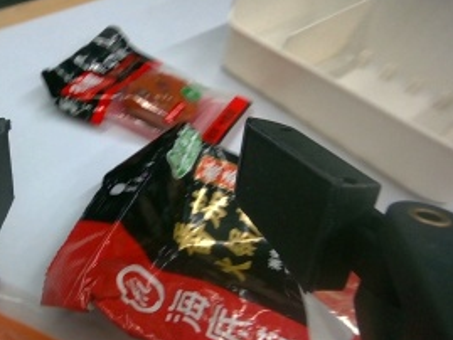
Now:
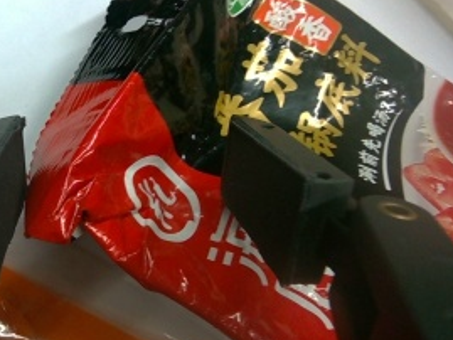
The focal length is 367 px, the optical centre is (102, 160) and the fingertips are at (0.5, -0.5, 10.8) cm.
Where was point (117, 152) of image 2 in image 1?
[112, 264]
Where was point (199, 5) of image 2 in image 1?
[154, 177]
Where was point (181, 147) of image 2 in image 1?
[152, 258]
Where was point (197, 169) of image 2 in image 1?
[163, 270]
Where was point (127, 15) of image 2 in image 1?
[113, 183]
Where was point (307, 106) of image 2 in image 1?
[234, 225]
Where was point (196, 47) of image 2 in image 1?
[154, 202]
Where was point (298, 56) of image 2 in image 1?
[225, 195]
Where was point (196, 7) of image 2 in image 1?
[152, 178]
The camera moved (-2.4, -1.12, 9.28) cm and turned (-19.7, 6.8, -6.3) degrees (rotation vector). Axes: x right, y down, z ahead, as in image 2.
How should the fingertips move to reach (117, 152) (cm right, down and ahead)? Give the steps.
In image 1: (112, 264)
Lens distortion: small
Without the rotation = (112, 264) rotated by (19.7, -6.8, 6.3) degrees = (64, 133)
Parallax in x = 64 − 117 = -53 px
Pixels from centre = 64 − 102 = -38 px
Depth = (focal length × move right − pixels from centre × move ahead) ÷ parallax = (367 × (-2.4) − (-38) × 9.28) ÷ (-53) = (-880.8 − (-352.64)) ÷ (-53) = -528.16 ÷ (-53) = 10.0 cm
Right of the camera = (x − centre x) × depth ÷ focal length = (117 − 102) × 10.0 ÷ 367 = 0.4 cm
Down from the camera = (y − centre y) × depth ÷ focal length = (152 − 160) × 10.0 ÷ 367 = -0.2 cm
From the fingertips = (right, down, depth) − fingertips = (0.4, -0.2, 10.0) − (0.5, -0.5, 10.8) = (-0.1, 0.3, -0.8) cm
Between the fingers? yes
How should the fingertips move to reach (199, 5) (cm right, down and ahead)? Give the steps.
In image 1: (154, 177)
Lens distortion: small
Without the rotation = (154, 177) rotated by (19.7, -6.8, 6.3) degrees = (116, 52)
Parallax in x = 116 − 199 = -83 px
Pixels from centre = 116 − 102 = 14 px
Depth = (focal length × move right − pixels from centre × move ahead) ÷ parallax = (367 × (-2.4) − 14 × 9.28) ÷ (-83) = (-880.8 − 129.92) ÷ (-83) = -1010.72 ÷ (-83) = 12.2 cm
Right of the camera = (x − centre x) × depth ÷ focal length = (199 − 102) × 12.2 ÷ 367 = 3.2 cm
Down from the camera = (y − centre y) × depth ÷ focal length = (5 − 160) × 12.2 ÷ 367 = -5.2 cm
From the fingertips = (right, down, depth) − fingertips = (3.2, -5.2, 12.2) − (0.5, -0.5, 10.8) = (2.7, -4.7, 1.4) cm
Between the fingers? no
